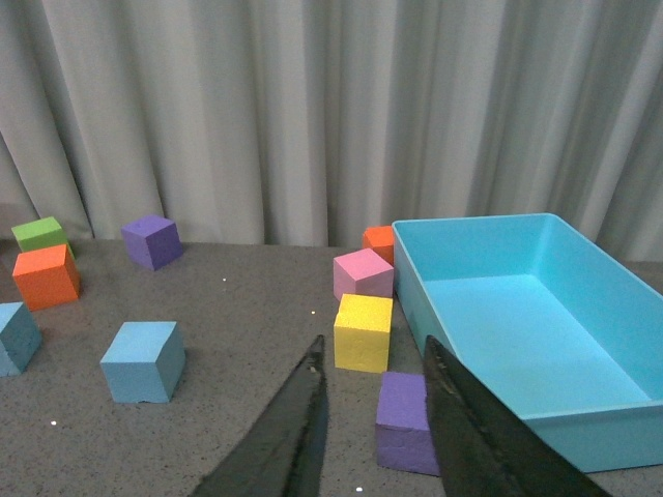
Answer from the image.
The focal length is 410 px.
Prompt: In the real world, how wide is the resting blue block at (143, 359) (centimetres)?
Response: Around 8.4 cm.

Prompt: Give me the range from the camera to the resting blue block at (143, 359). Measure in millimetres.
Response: Around 394 mm.

